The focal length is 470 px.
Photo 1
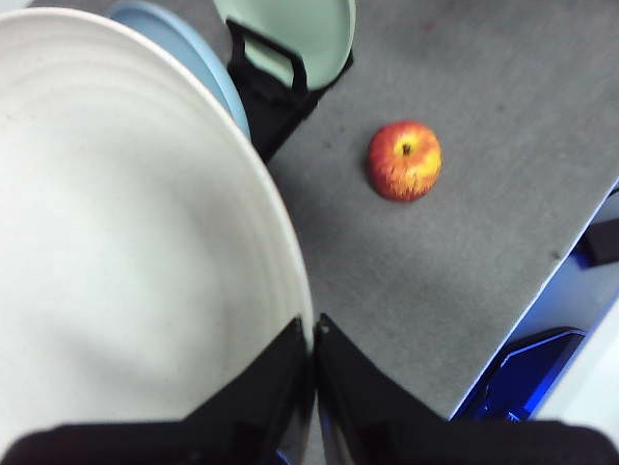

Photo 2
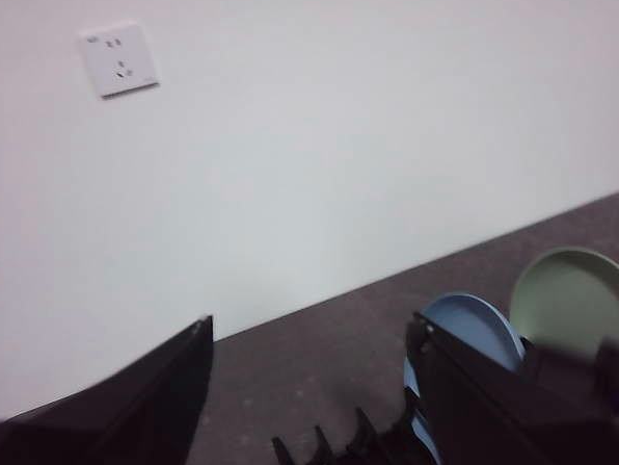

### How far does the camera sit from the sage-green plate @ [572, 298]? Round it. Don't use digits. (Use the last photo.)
fifty-nine centimetres

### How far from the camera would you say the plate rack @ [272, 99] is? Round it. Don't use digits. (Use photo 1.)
fifty-three centimetres

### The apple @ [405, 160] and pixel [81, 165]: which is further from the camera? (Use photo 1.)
the apple @ [405, 160]

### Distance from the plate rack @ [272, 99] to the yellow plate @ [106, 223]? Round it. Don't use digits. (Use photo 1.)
thirty-eight centimetres

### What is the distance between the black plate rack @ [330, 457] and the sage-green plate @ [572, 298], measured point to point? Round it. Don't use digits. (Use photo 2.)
thirty-five centimetres

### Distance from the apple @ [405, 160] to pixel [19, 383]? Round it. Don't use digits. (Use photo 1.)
thirty-five centimetres

